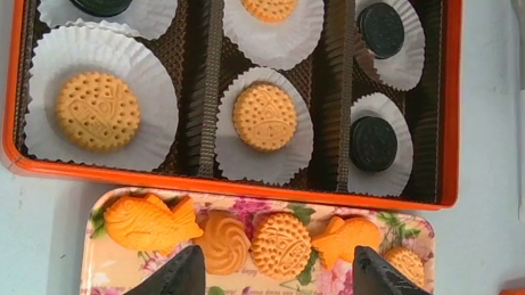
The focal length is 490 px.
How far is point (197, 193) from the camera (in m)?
0.321
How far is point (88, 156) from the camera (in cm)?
28.9
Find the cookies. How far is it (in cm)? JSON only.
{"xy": [97, 109], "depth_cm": 28.9}
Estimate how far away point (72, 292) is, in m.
0.293
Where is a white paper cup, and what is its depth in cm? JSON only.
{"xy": [156, 93], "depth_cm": 31.1}
